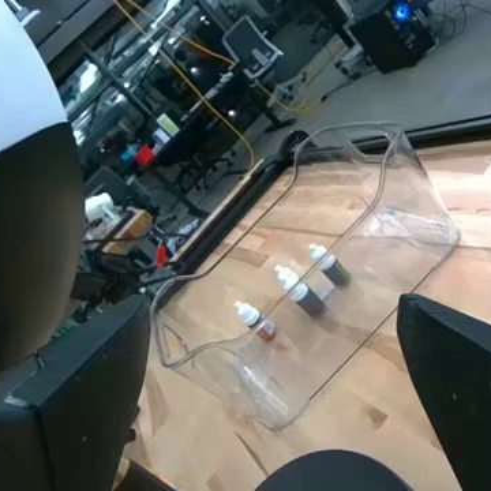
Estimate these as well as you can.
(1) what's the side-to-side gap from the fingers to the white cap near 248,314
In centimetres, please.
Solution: 0.5 cm left.
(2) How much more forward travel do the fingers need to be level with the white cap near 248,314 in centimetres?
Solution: 29.6 cm.
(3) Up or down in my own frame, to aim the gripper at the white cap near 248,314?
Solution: Down.
